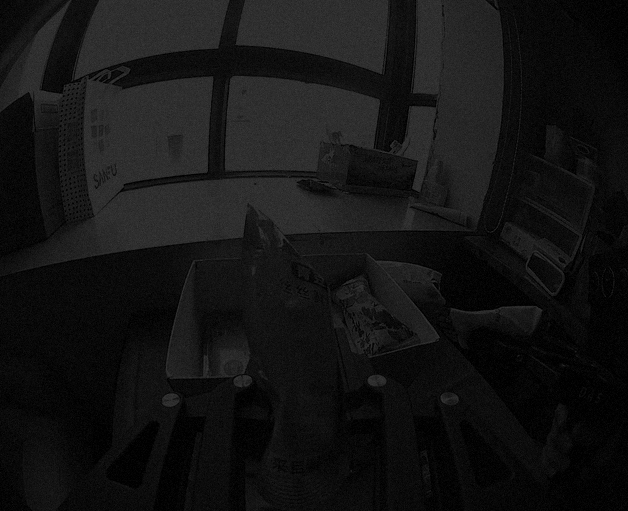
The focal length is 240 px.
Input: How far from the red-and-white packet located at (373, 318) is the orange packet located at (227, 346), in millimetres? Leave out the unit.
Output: 203
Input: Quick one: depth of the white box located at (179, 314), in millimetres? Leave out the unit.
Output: 237
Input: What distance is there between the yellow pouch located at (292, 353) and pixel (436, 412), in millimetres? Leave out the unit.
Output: 56
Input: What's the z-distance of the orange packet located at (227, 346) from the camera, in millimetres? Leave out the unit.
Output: 312
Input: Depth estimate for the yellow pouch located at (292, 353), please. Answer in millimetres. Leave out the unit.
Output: 83
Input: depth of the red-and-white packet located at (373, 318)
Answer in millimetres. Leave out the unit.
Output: 313
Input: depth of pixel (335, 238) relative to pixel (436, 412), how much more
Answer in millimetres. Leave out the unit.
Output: 399
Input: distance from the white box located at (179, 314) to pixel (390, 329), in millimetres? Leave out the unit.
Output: 257
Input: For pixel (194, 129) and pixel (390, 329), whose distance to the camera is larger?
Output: pixel (194, 129)
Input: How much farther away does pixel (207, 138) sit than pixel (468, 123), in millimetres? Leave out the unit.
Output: 183
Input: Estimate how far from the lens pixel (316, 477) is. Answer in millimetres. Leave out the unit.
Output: 76
